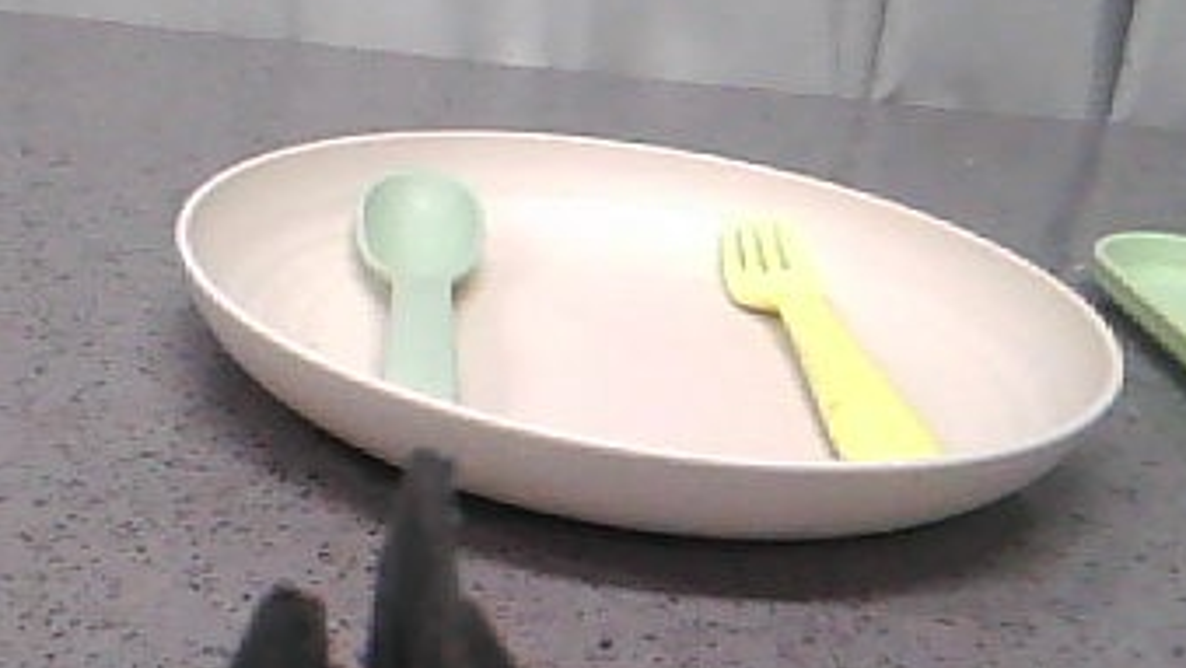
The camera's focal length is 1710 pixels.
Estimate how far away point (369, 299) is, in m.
0.450
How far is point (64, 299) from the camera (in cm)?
44.6
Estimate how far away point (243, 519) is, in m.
0.343
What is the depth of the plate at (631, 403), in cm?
38.0
